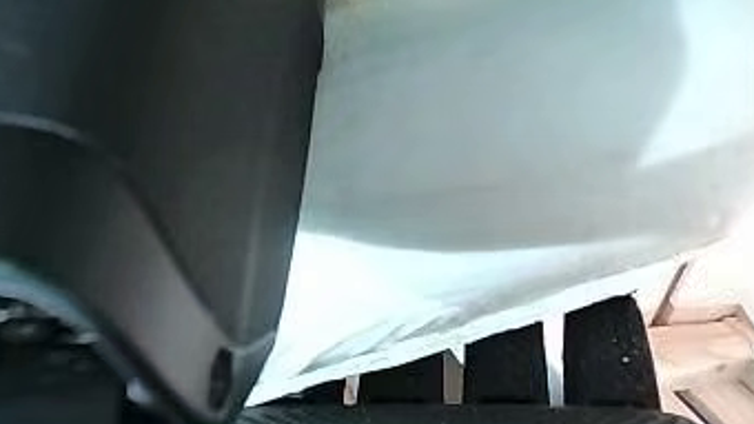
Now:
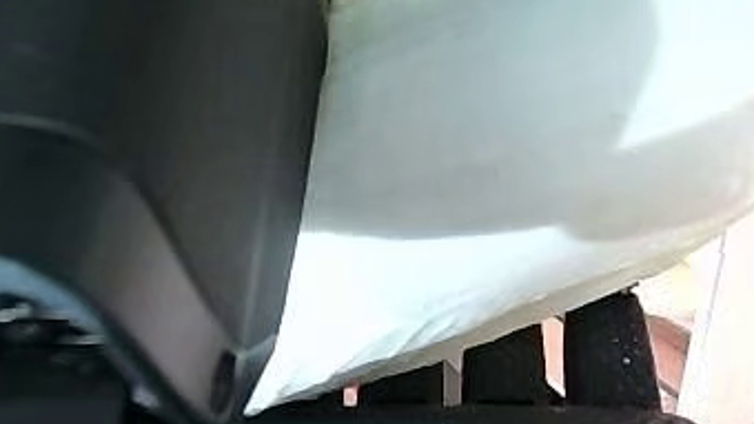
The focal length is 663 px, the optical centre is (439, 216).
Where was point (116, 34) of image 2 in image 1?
on the gripper
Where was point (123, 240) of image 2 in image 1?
on the gripper
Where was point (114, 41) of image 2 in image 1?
on the gripper
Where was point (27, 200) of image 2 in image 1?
on the gripper
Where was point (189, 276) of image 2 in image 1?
on the gripper
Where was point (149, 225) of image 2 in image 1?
on the gripper
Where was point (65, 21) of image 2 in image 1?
on the gripper
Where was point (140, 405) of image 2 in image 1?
on the gripper
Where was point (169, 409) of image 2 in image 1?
on the gripper
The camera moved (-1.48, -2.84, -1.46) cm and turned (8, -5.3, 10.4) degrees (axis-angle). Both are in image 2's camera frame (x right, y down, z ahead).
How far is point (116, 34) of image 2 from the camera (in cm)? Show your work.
Match in image 1: it moves with the camera, so can't triangulate
Depth ≈ 4.7 cm
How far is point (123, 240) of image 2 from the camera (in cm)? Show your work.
Match in image 1: it moves with the camera, so can't triangulate
Depth ≈ 4.4 cm
